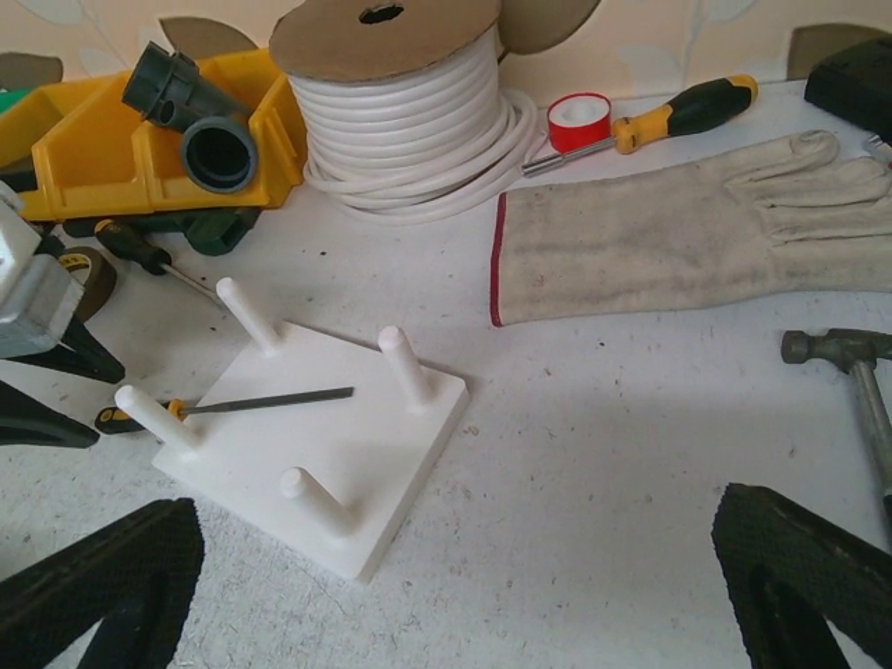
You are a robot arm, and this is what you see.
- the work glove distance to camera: 32 cm
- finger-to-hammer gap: 27 cm
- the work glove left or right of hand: Right
